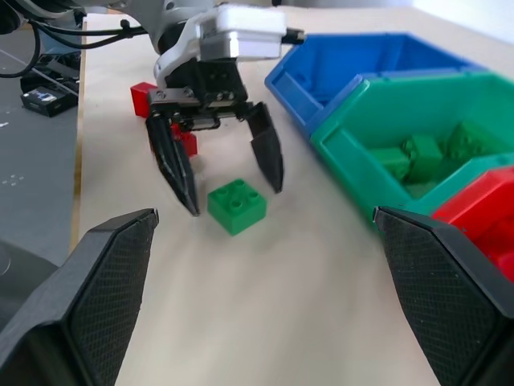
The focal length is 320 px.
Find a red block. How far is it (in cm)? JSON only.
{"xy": [140, 90], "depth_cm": 31.7}
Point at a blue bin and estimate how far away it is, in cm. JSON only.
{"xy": [322, 70], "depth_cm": 35.6}
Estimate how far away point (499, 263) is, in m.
0.17
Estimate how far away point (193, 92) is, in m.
0.22
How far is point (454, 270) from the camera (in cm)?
6.5
